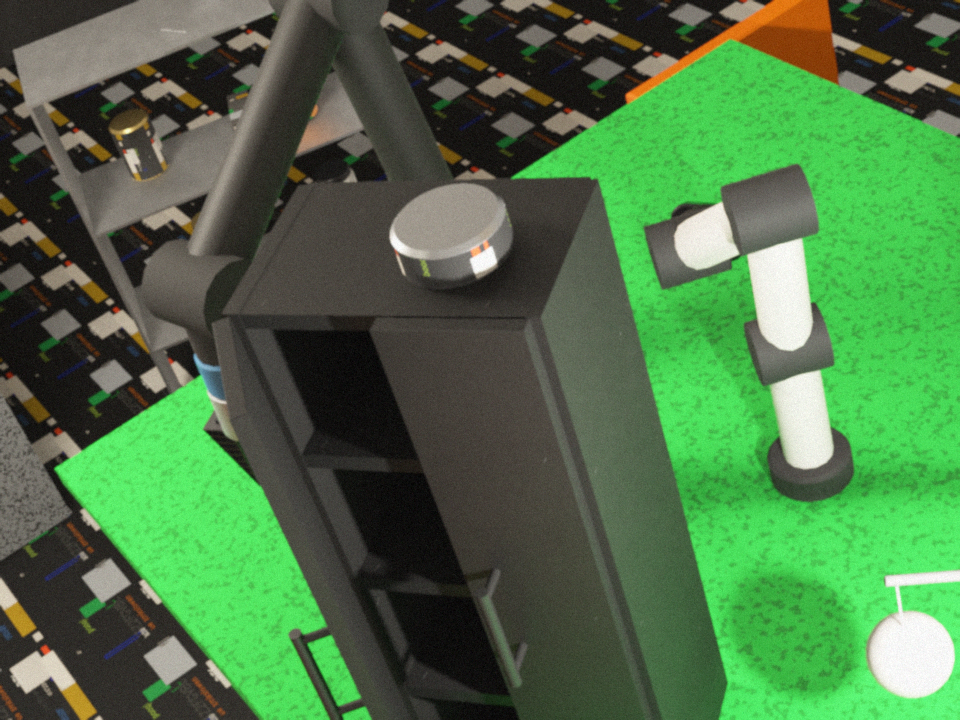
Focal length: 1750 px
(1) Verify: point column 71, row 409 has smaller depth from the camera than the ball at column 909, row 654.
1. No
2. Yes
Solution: 1. No
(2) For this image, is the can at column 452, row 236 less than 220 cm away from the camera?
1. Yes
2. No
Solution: 1. Yes
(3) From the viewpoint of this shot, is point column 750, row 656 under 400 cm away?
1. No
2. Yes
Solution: 2. Yes
